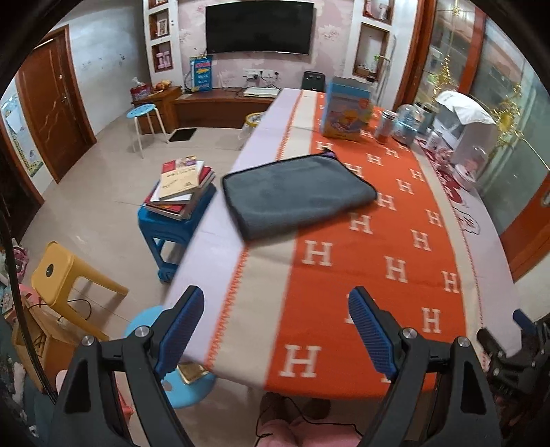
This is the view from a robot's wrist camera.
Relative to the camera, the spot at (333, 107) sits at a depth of 19.9in.
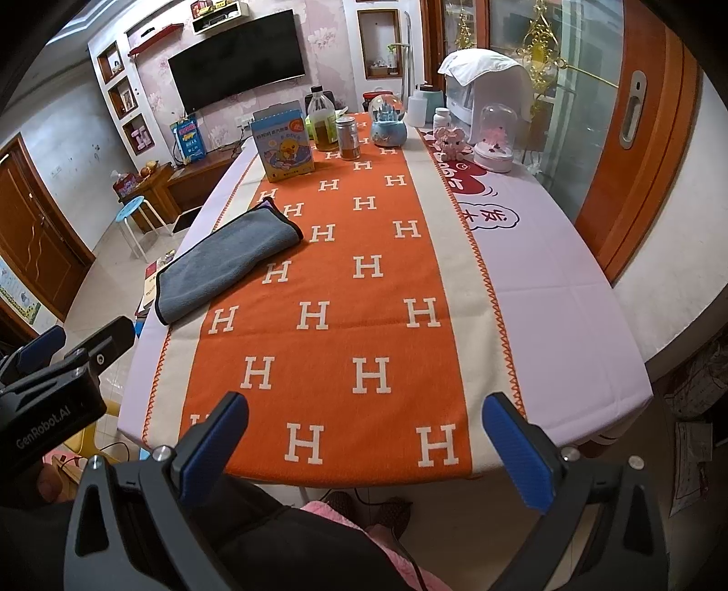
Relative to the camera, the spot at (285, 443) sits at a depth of 11.5in.
